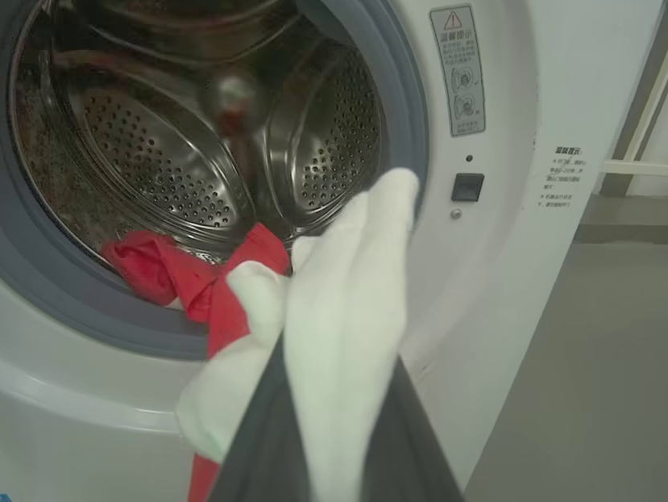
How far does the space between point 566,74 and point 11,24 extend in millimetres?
375

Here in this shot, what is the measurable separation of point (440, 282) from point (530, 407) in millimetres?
533

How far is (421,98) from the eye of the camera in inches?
10.62

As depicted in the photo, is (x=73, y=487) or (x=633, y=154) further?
(x=633, y=154)

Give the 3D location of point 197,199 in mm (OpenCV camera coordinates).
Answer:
(-234, -87, 673)

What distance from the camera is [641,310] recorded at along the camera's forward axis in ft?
3.30

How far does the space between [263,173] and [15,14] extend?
1.328 feet

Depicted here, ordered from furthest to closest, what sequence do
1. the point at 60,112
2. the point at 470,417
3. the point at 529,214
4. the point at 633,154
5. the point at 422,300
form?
the point at 633,154 > the point at 60,112 > the point at 470,417 > the point at 422,300 > the point at 529,214

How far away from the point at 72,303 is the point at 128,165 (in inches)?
15.24

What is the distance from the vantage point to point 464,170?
0.30 m

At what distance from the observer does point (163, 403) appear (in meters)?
0.38

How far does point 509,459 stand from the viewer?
62.3cm

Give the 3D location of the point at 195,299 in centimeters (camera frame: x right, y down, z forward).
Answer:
(-12.2, 4.3, 34.7)

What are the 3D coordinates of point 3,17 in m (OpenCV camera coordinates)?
(-0.211, -0.150, 0.241)

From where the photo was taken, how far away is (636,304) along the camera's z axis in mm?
1030

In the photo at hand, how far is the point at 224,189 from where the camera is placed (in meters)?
0.66

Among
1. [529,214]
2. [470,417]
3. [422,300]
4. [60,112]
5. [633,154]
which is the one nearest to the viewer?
[529,214]

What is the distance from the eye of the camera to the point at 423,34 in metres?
0.25

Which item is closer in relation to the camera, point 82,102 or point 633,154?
point 82,102

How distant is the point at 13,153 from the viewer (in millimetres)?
302

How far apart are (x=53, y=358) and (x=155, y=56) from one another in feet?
1.34

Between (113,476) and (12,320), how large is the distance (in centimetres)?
20.1

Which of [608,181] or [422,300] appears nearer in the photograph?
[422,300]
